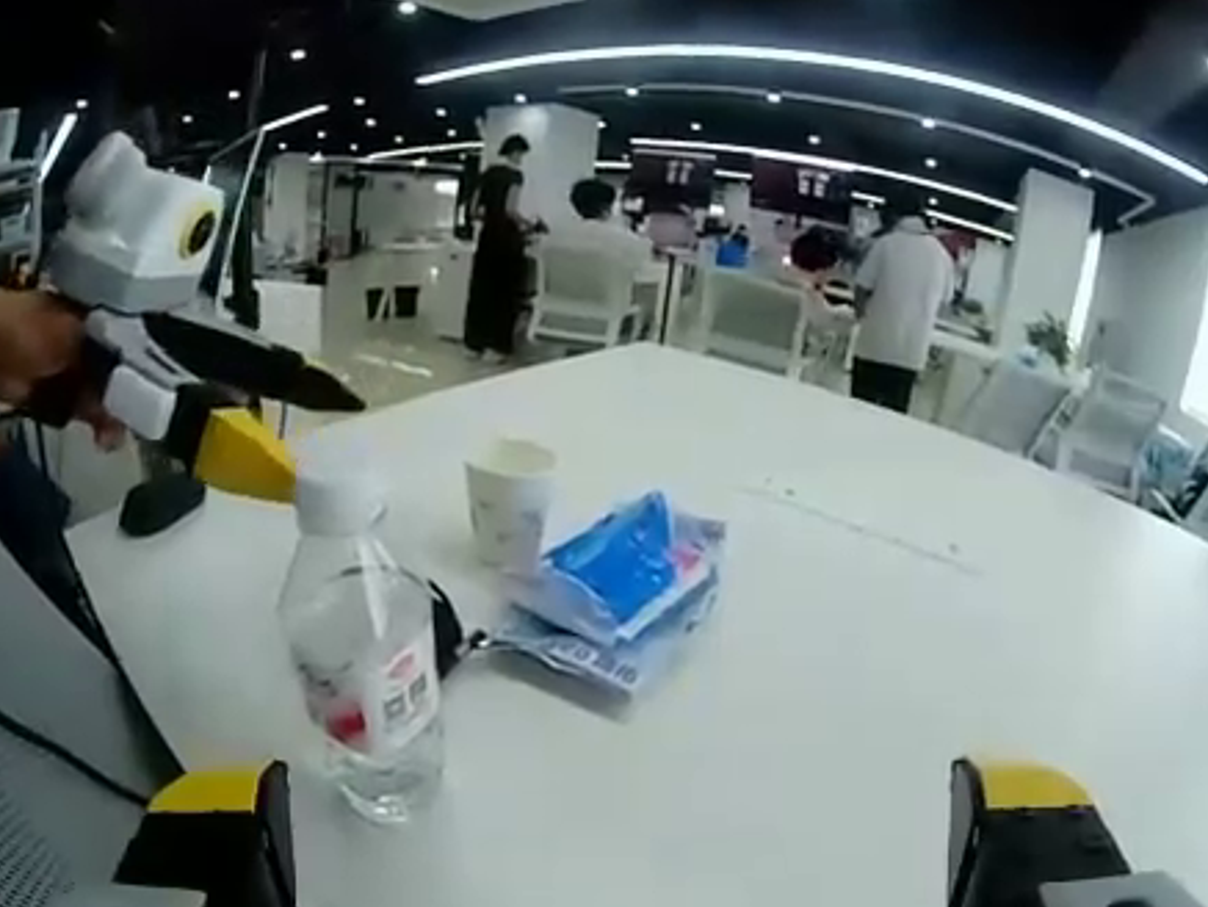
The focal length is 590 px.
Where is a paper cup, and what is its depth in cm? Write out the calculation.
Location: (512, 507)
Endpoints: (500, 569), (512, 440)
Size in the image = sqrt((512 - 500)^2 + (569 - 440)^2) = 130 px
Physical size: about 10.1 cm
Depth = focal length * physical size / size in the image = 590 * 10.1 / 130 = 45.8 cm
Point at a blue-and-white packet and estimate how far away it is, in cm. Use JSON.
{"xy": [620, 579], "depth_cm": 38.4}
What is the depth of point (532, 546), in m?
0.446
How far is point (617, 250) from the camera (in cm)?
299.8
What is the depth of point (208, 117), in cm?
377.6
